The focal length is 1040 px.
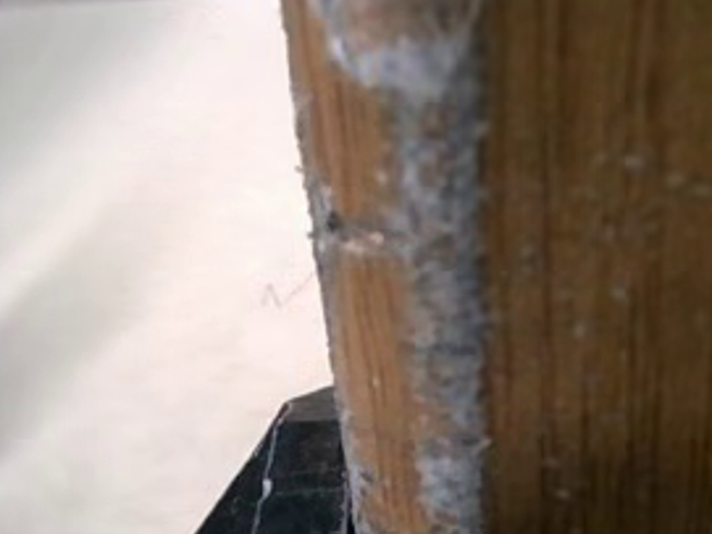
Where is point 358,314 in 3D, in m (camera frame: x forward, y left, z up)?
(0.059, 0.000, -0.003)

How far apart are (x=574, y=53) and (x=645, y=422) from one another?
0.021m

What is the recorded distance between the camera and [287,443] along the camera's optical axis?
8.1cm

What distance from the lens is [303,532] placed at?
0.069 m

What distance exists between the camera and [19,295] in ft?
1.002

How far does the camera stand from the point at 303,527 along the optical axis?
7.0 centimetres

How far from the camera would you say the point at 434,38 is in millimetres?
58

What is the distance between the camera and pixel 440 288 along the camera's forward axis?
0.059 m

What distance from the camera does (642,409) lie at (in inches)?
2.18

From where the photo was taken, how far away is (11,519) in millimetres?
228

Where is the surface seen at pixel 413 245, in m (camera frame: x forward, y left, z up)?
(0.060, -0.003, 0.001)

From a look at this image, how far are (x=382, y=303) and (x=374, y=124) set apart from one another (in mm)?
11

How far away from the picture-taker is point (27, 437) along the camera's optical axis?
0.814 ft

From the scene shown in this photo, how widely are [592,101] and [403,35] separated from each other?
0.036 ft

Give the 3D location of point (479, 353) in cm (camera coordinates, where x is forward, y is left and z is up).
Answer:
(5.7, -0.7, -0.5)
